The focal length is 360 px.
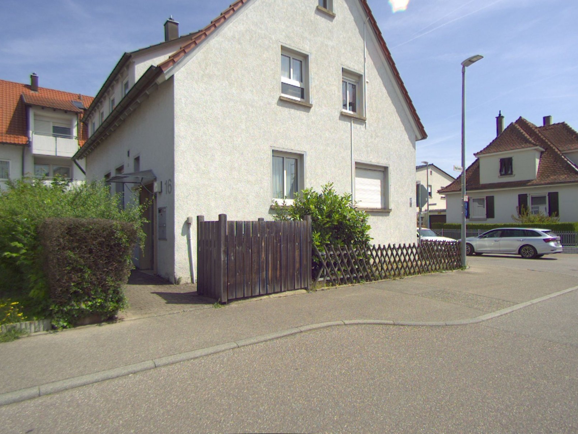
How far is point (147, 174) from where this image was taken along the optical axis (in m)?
8.62

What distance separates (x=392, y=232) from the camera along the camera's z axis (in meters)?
12.3

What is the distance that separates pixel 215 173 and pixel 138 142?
9.16ft

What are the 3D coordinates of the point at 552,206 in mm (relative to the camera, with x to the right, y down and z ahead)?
(18438, -712, 25807)

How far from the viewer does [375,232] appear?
38.4 feet

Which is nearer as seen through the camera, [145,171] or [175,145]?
[175,145]

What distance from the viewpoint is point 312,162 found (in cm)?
998

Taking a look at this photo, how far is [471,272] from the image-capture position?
1012cm

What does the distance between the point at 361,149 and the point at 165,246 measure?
6.72 m

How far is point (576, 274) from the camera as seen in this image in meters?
10.6

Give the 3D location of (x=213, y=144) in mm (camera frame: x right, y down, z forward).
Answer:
(-1730, -1596, 8053)

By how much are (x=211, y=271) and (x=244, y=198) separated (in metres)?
2.67

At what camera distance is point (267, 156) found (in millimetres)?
8995

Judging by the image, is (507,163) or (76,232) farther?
(507,163)

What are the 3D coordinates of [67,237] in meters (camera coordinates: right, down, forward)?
(-2.88, 0.25, 4.48)

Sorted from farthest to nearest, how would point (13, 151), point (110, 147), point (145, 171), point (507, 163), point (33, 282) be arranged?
point (507, 163), point (13, 151), point (110, 147), point (145, 171), point (33, 282)

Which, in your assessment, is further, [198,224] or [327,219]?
[327,219]

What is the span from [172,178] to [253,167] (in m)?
2.13

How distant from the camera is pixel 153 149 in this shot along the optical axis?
8353mm

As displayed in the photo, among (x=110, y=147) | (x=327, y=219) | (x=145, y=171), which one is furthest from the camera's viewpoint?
(x=110, y=147)

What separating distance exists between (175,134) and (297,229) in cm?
325

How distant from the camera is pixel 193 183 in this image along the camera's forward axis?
25.4 ft

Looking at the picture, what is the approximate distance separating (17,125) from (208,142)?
841 inches
